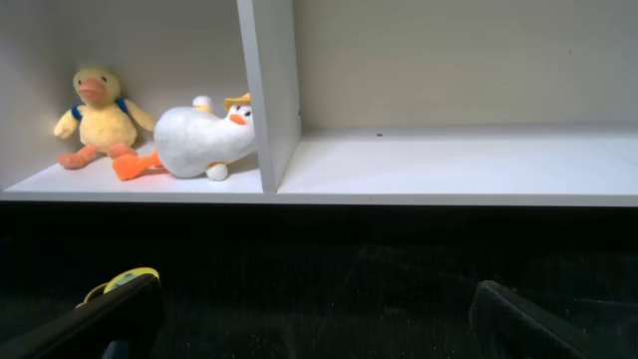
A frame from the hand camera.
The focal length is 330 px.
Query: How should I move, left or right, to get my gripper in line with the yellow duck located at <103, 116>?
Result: Left.
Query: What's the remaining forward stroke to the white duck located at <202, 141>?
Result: Approximately 9.3 in.
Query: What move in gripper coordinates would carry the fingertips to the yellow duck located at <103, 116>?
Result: Left 10.9 in, down 1.8 in, forward 12.7 in.
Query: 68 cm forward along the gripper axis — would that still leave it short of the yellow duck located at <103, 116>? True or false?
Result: False.
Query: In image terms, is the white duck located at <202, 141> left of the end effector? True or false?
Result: True.
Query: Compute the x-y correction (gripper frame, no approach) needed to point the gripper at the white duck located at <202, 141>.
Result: Left 4.8 in, down 1.8 in.
